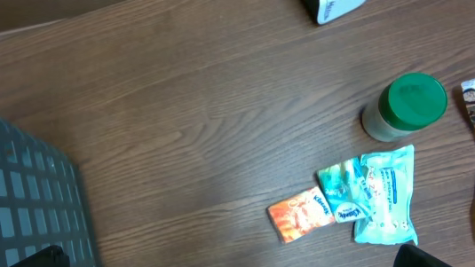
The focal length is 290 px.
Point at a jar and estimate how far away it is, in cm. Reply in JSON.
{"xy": [408, 106], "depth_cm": 33.1}
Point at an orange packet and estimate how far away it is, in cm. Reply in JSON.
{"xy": [302, 213], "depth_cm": 37.4}
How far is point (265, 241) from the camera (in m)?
0.401
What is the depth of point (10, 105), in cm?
47.7
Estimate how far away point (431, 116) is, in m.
0.327
